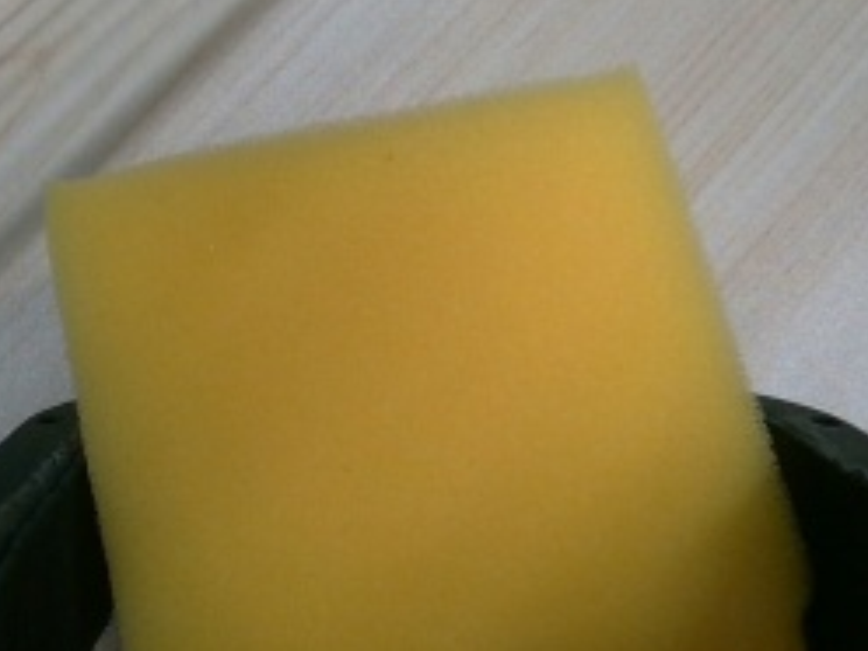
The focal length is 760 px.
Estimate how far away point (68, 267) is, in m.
0.081
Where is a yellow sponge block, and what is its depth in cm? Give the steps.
Pixel: (456, 572)
Edge pixels: (110, 558), (760, 435)
Span in pixels = sqrt((760 - 110)**2 + (558 - 435)**2) = 662 px
True span ~ 6.9 cm
Distance from the camera = focal length * true span / span in pixels = 760 * 6.9 / 662 = 7.9 cm
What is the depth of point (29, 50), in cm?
11.5
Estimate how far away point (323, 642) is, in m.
0.073
